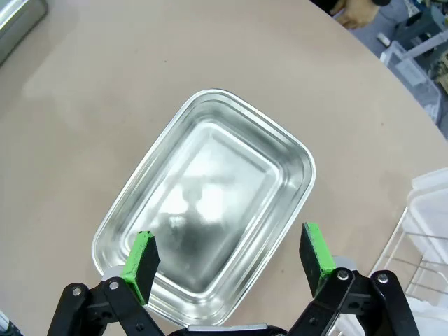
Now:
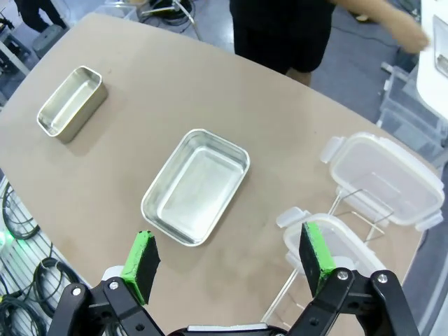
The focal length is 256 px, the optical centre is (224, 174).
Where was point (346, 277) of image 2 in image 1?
on the gripper
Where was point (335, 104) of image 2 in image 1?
[404, 88]
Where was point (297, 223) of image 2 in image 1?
hidden
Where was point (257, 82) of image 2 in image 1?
[307, 25]
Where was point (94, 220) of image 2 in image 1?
[15, 238]
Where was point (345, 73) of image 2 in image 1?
hidden
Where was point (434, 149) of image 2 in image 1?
hidden
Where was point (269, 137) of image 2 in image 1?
[324, 120]
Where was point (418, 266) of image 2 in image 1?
hidden
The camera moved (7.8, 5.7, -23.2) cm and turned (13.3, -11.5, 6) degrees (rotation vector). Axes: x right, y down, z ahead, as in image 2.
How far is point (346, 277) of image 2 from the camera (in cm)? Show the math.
Match in image 1: it moves with the camera, so can't triangulate
Estimated depth ~ 8.7 cm
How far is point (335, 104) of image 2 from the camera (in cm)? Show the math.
Match in image 1: (404, 88)
Lens distortion: too large to triangulate
Estimated depth ~ 50.0 cm
